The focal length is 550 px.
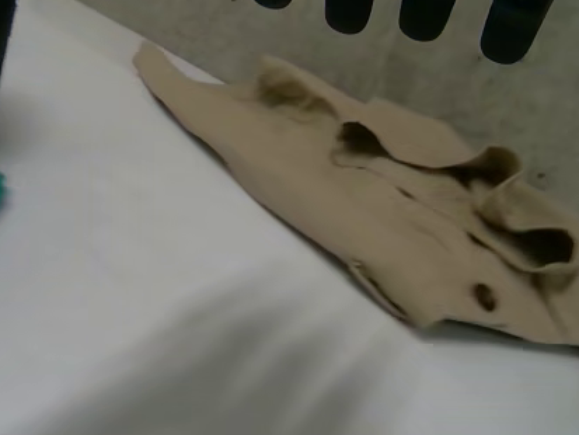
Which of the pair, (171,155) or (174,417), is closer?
(174,417)

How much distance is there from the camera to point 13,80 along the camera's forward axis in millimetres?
407

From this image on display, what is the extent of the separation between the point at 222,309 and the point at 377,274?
0.110m

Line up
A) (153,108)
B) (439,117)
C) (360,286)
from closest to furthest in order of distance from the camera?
(360,286) < (153,108) < (439,117)

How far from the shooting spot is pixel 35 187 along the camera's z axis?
0.287m

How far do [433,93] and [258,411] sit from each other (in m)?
0.481

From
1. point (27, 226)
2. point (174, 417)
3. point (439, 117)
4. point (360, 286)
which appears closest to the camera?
point (174, 417)

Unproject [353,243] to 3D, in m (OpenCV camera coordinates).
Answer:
(0.040, 0.016, 0.351)

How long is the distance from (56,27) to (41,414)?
0.540 meters

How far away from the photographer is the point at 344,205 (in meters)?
0.390

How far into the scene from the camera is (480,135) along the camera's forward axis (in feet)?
1.964

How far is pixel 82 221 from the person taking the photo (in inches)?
10.88

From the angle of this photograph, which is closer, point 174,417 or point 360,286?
point 174,417

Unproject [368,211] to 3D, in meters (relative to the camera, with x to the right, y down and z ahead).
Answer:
(0.054, -0.004, 0.393)

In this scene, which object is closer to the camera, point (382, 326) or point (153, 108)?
point (382, 326)

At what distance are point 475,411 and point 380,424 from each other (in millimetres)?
62

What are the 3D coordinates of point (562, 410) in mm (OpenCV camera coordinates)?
(149, 105, 309)

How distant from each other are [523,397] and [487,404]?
0.034m

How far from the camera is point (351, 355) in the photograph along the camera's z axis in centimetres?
27.2

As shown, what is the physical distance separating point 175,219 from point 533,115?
0.413 metres

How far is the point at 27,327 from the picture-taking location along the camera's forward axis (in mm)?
201

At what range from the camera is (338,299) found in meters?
0.312

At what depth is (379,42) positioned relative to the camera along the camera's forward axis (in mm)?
631
